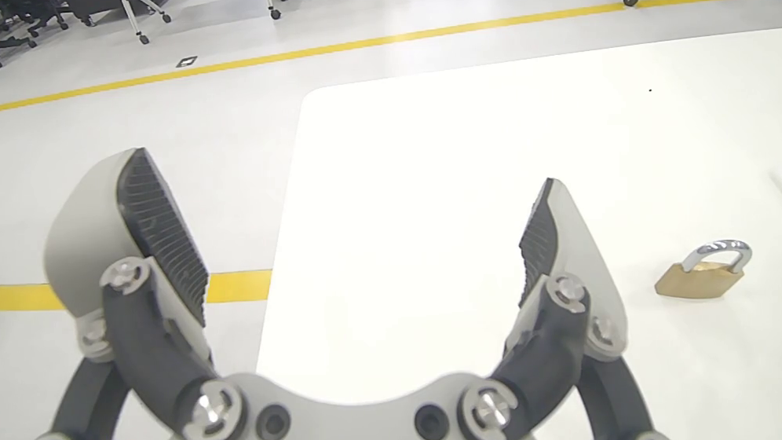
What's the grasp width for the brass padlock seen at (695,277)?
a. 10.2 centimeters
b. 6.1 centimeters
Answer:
b
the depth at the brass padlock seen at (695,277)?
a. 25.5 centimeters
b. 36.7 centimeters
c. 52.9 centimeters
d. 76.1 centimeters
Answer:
a
